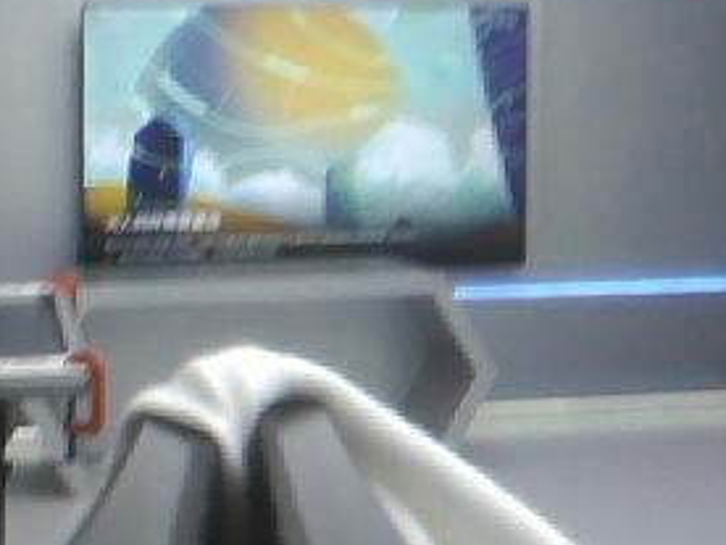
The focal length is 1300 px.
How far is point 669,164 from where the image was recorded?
396.5 cm

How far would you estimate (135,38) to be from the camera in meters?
3.534

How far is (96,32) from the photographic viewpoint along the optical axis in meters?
3.509

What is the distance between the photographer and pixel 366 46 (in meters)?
3.668

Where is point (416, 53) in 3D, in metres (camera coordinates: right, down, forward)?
(0.155, -0.624, 3.703)

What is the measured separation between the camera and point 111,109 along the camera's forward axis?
3.543m

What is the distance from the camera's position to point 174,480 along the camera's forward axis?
9.9 centimetres

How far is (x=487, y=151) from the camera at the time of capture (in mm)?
3780

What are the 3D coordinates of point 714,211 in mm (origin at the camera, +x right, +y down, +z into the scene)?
(1040, -188, 4028)

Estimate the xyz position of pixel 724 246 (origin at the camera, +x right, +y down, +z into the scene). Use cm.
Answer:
(107.5, -8.7, 405.6)

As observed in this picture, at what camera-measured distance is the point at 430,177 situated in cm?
374.3

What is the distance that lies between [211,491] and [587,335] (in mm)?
3991

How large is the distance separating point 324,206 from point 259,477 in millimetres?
3589

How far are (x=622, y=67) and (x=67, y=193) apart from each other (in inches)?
65.37

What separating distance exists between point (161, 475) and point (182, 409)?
0.012 m

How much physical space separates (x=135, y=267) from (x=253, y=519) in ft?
11.749

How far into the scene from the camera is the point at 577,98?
12.672 ft
